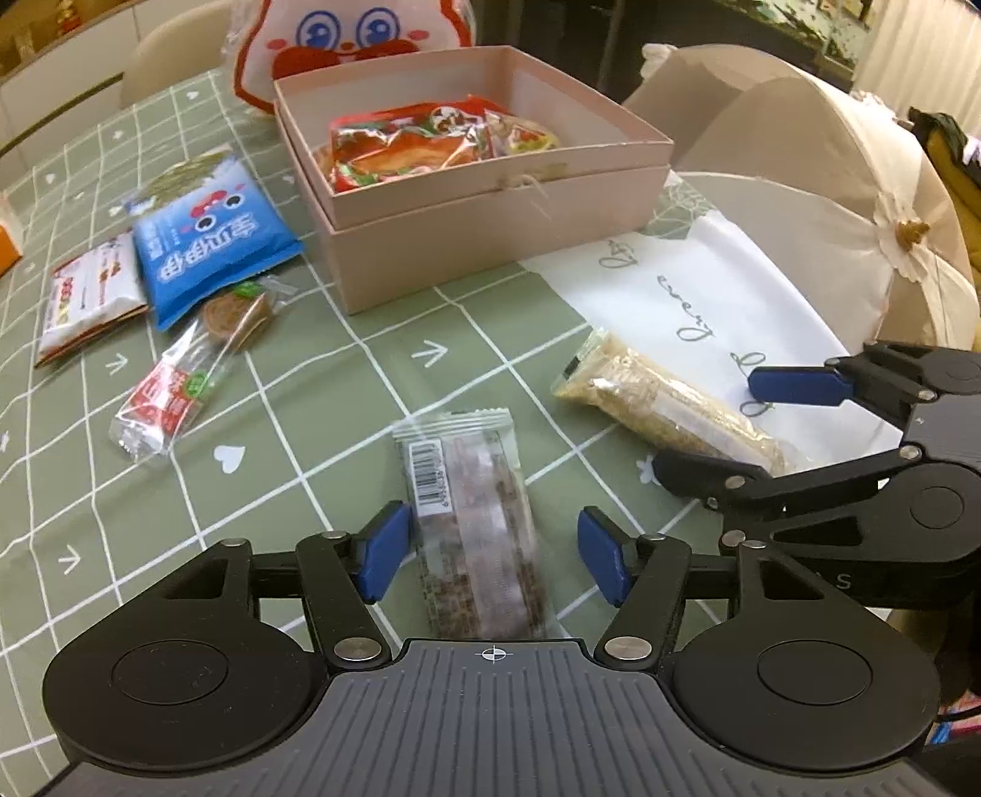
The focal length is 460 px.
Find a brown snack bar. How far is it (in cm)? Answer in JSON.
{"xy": [473, 522], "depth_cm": 14.7}
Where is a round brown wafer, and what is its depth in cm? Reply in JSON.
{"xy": [240, 313], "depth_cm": 19.7}
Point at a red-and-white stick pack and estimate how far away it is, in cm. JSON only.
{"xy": [166, 411], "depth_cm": 17.2}
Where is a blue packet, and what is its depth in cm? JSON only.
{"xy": [209, 246], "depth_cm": 20.7}
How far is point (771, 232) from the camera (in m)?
0.30
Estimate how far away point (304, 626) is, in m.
0.14
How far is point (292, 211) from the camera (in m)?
0.25
